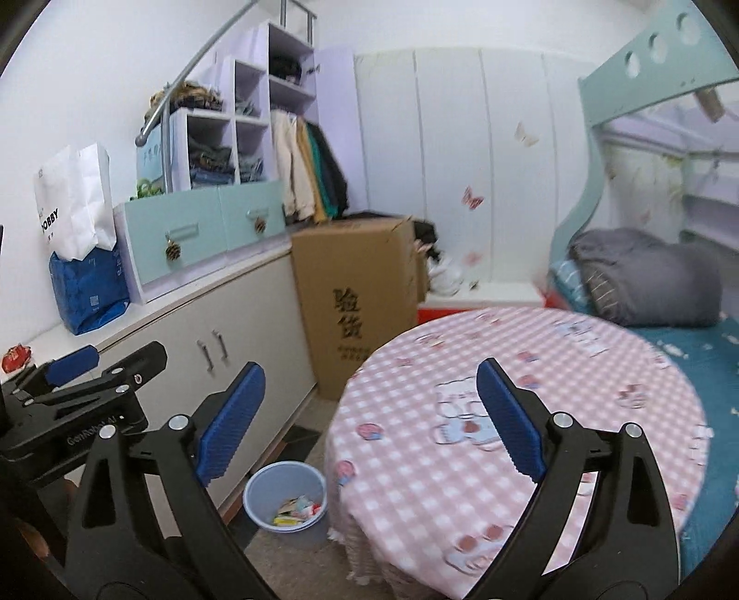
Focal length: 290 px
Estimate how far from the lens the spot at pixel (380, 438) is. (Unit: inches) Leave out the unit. 11.3
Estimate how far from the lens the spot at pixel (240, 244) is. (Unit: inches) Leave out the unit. 38.1
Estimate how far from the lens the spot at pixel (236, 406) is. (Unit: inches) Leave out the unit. 3.2
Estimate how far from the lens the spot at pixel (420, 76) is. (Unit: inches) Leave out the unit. 51.6
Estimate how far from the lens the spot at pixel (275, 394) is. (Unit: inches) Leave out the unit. 40.4
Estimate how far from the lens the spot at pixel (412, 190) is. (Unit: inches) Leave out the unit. 61.4
